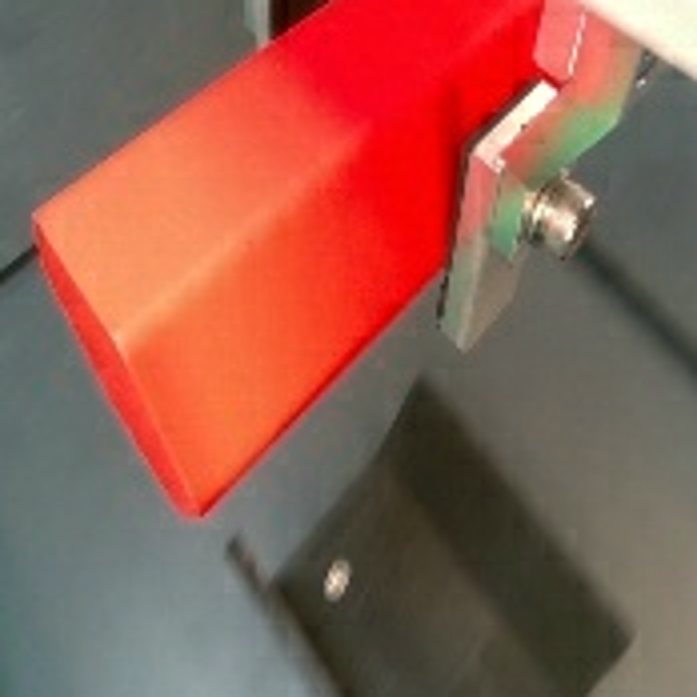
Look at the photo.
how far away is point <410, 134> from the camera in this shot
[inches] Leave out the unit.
4.7

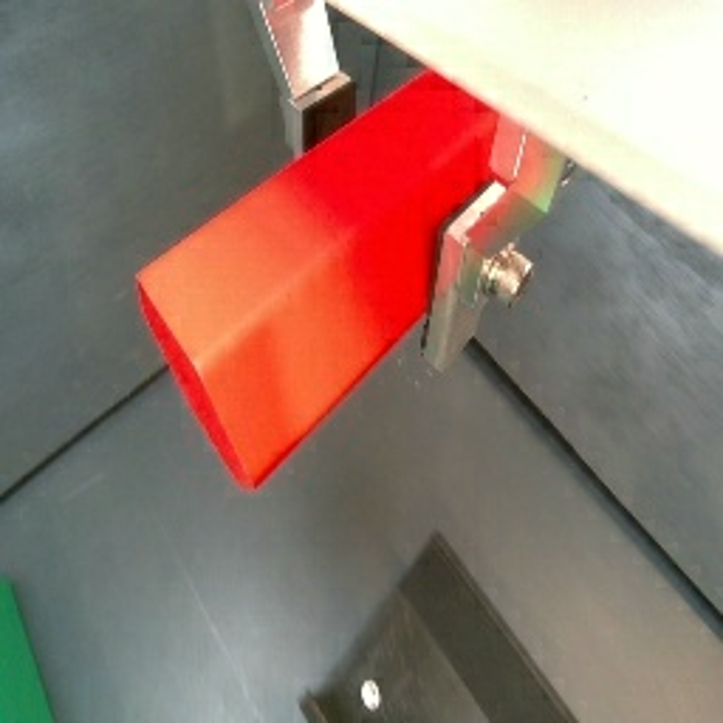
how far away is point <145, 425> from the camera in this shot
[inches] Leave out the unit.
12.9

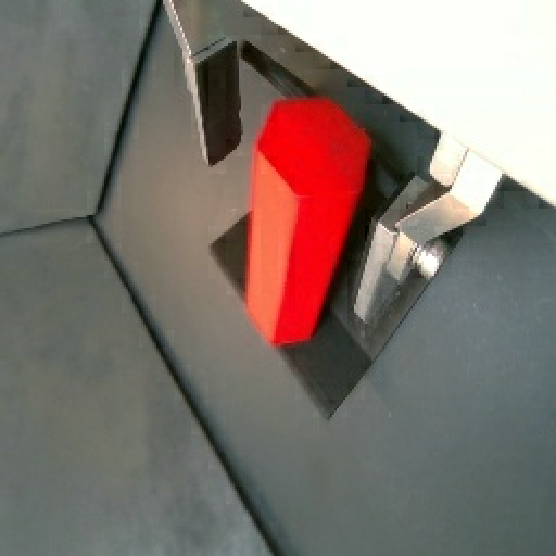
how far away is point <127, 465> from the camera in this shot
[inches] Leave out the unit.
11.5

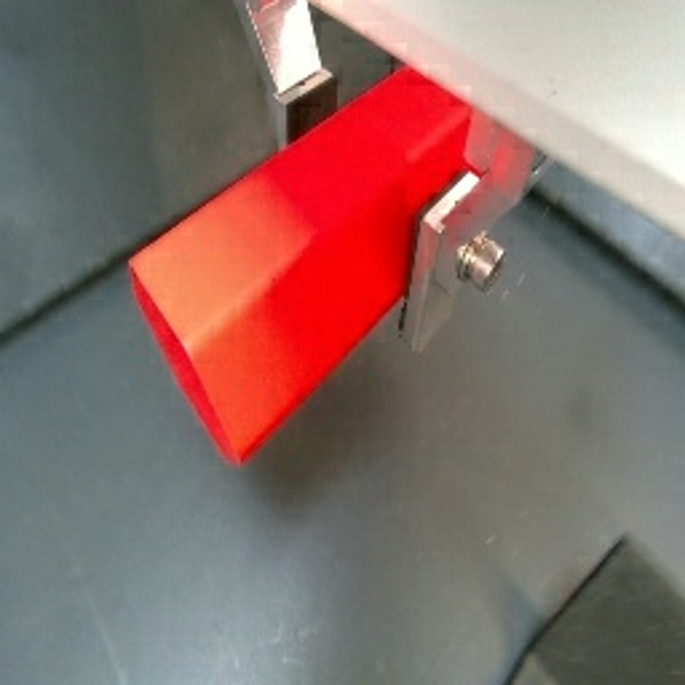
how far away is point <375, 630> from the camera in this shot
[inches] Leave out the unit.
5.5

